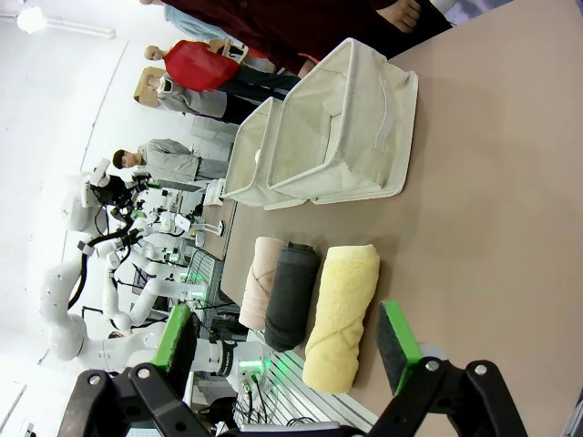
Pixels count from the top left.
<question>Tell me the distance from the viewpoint to the pale yellow towel at (342, 315). Roughly is fine.</question>
<answer>0.4 meters</answer>
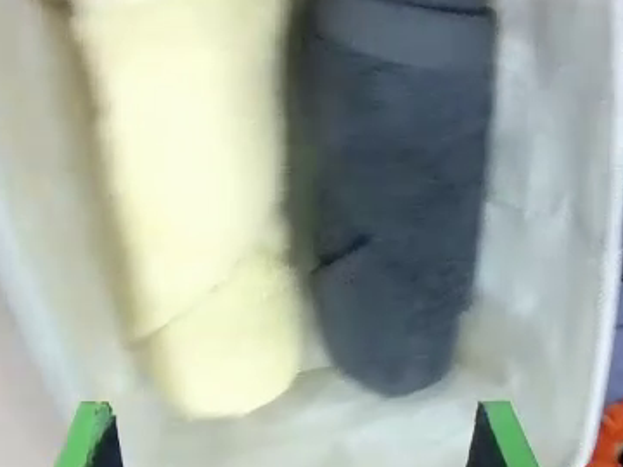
<question>Tell me the distance from the viewpoint to the pale yellow towel at (191, 146).
A. 0.2 meters
B. 0.4 meters</question>
<answer>A. 0.2 meters</answer>
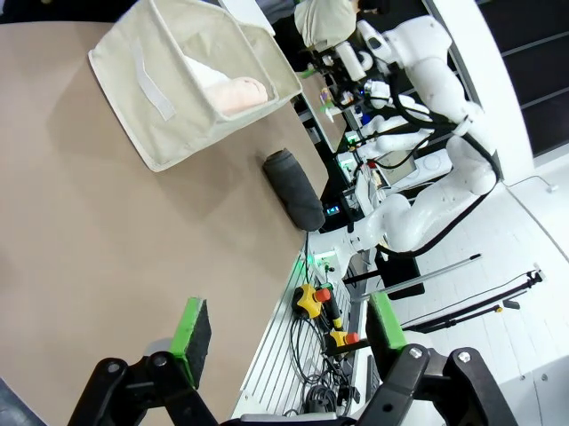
<question>Tell me the distance from the viewpoint to the pale towel at (232, 89).
A. 0.3 meters
B. 0.5 meters</question>
<answer>B. 0.5 meters</answer>
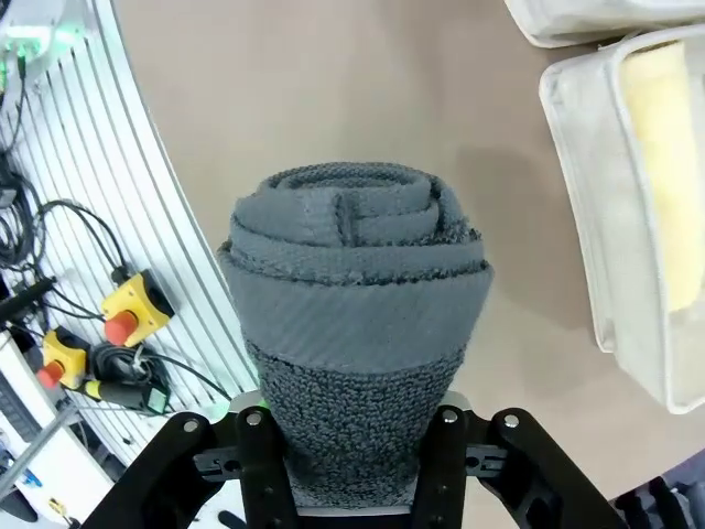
<question>Tell me the distance from the viewpoint to the ribbed metal rail at (120, 220).
A. 0.7 meters
B. 1.1 meters
C. 0.5 meters</question>
<answer>C. 0.5 meters</answer>
